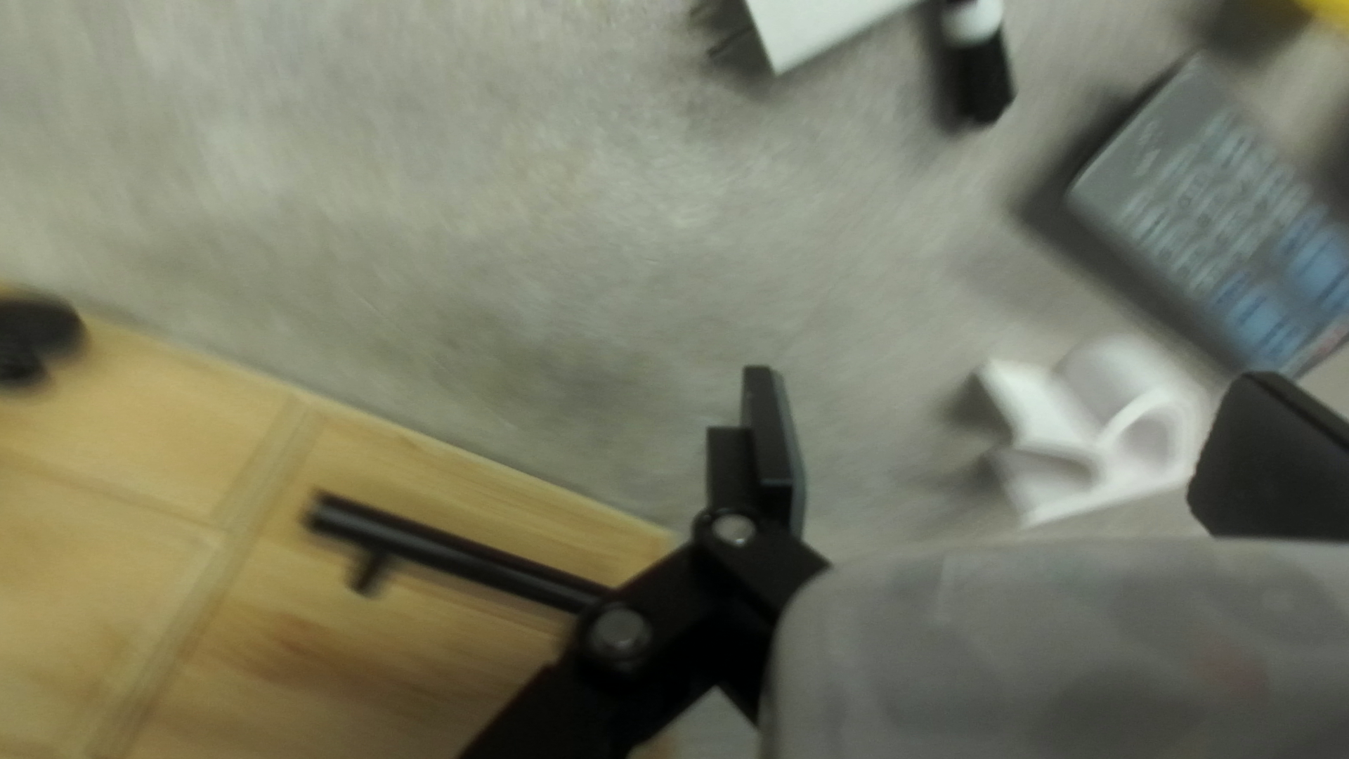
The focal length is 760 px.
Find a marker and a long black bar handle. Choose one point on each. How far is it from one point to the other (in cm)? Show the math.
Marker: at (986, 74), depth ~ 22.9 cm
Long black bar handle: at (390, 536), depth ~ 22.9 cm
Offset across the image ~ 22.7 cm
Depth offset = 22.9 - 22.9 = 0.0 cm
Straight-line distance = sqrt(offset across the image**2 + depth offset**2) = sqrt(22.7**2 + 0.0**2) = 22.7 cm
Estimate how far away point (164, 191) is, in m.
0.255
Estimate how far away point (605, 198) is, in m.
0.263
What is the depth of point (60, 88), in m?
0.234
